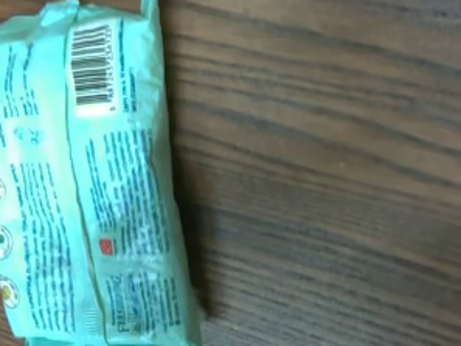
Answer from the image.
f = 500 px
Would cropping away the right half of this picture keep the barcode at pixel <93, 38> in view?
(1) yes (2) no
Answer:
(1) yes
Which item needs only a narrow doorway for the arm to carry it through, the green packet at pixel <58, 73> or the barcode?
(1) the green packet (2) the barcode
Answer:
(2) the barcode
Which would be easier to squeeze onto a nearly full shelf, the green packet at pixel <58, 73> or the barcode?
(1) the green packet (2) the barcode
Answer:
(2) the barcode
